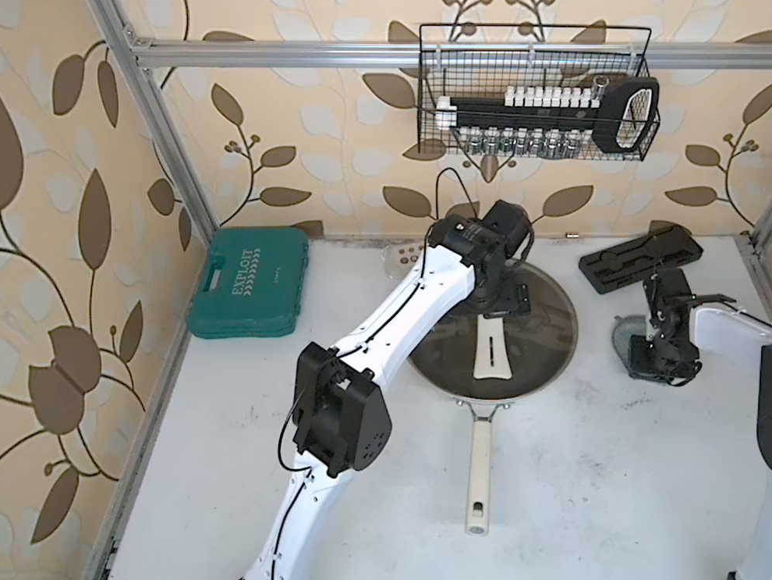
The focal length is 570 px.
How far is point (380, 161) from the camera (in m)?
1.117
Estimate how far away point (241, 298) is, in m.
1.070
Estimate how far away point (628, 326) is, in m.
1.065
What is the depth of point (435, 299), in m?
0.623
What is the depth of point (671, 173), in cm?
113.5
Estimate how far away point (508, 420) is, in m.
0.959
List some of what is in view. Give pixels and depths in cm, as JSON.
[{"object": "glass pot lid cream handle", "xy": [483, 360], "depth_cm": 87.1}, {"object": "black white socket set holder", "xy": [527, 122], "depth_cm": 87.2}, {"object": "cream frying pan dark interior", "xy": [483, 396], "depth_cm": 87.6}, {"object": "green plastic tool case", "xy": [256, 279], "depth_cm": 109.2}]
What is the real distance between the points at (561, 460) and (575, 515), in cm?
8.5
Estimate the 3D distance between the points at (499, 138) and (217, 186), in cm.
62.3
